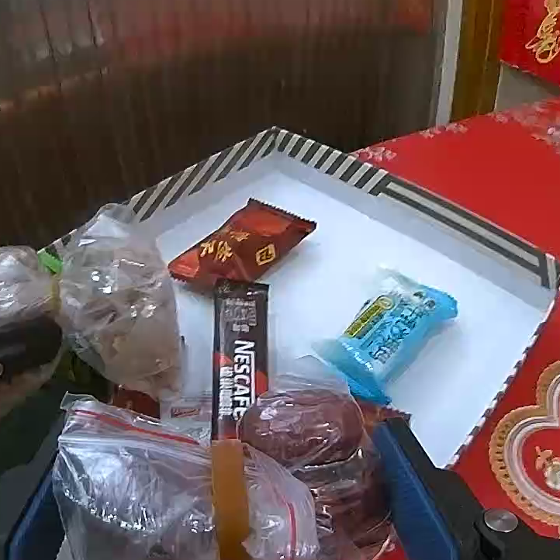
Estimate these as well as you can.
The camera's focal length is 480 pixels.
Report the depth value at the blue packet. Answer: Looks like 21.3 cm.
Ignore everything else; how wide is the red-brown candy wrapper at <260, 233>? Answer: 3.5 cm or so.
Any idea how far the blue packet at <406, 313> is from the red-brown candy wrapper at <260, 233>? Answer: Best guess: 9.3 cm.
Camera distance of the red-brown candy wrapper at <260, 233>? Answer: 26.2 cm.
